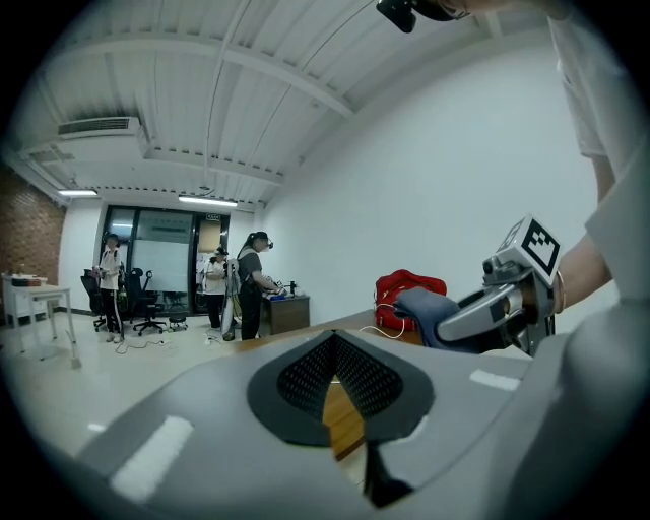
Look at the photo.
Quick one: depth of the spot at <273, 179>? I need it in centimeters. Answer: around 260.6 cm
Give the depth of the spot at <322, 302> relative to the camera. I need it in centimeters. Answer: around 167.8 cm
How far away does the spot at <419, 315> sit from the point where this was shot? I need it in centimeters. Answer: around 16.1 cm
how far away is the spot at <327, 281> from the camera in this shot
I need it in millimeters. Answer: around 1626 mm
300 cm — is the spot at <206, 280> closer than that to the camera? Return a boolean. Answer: true
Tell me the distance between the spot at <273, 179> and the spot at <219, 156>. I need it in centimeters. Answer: around 103.2 cm
